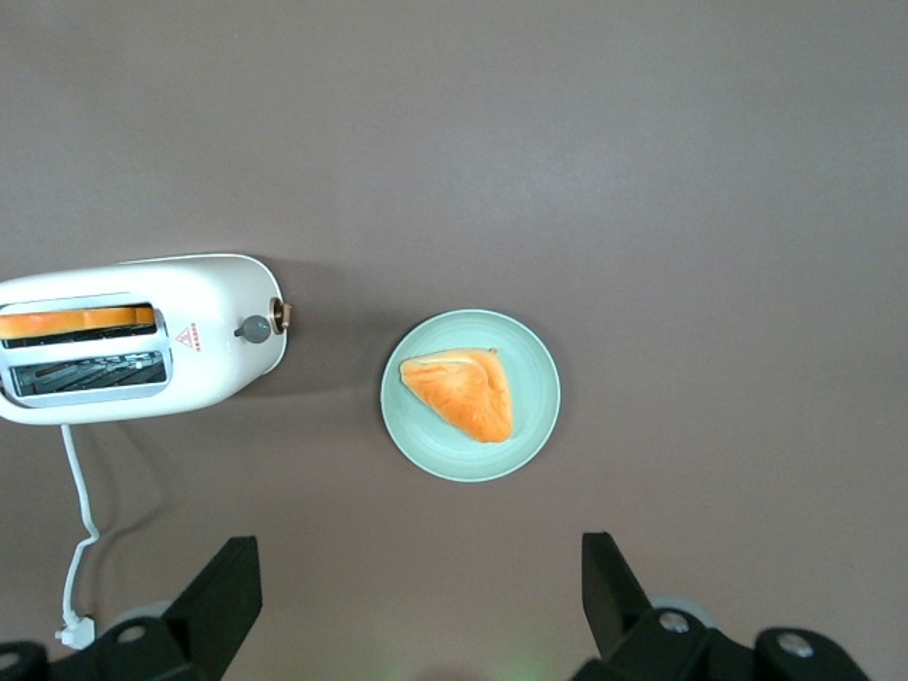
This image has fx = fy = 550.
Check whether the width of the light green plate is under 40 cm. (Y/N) Y
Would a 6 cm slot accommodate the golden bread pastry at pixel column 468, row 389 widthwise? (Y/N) N
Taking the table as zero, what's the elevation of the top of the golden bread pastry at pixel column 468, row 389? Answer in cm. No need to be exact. about 5 cm
